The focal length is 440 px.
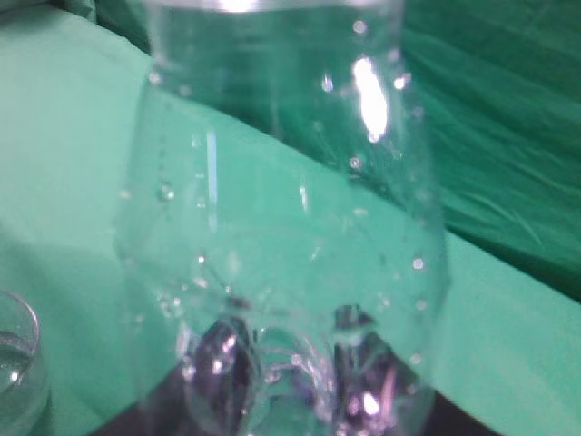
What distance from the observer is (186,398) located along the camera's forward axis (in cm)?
7.5

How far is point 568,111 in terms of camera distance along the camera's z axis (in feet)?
1.290

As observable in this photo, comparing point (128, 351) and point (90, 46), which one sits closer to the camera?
point (128, 351)

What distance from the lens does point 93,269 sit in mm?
380

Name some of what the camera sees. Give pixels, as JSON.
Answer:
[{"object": "water bottle", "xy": [282, 236]}]

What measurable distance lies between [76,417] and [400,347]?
24.6cm

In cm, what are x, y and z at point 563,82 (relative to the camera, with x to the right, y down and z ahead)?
(23.2, -10.3, 38.6)

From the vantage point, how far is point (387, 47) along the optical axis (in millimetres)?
456

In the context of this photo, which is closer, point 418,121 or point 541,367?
point 541,367

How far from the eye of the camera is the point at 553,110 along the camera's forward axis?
15.75 inches

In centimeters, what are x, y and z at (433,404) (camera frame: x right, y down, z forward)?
(2.3, 3.4, 7.5)

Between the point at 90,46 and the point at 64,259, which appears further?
the point at 90,46

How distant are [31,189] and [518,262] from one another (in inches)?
19.54

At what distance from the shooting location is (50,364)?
32.0cm

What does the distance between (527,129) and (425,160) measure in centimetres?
10.1

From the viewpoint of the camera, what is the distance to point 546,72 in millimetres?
389

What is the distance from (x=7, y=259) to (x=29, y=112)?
20.3 cm

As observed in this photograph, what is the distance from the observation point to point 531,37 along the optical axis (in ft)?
1.256
